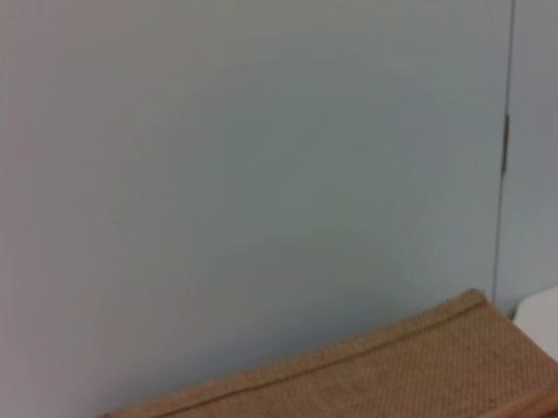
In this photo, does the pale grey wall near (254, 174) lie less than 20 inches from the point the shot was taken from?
Yes
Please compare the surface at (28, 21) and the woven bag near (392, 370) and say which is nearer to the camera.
The surface at (28, 21) is nearer.
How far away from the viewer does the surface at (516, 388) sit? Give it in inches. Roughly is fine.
It's roughly 11 inches from the lens.
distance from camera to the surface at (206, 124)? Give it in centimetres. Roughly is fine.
It's 29 centimetres away.
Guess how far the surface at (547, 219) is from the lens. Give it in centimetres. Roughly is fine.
Its depth is about 43 centimetres.
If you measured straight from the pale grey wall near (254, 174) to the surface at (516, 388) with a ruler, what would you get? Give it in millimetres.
About 187 millimetres, straight-line.
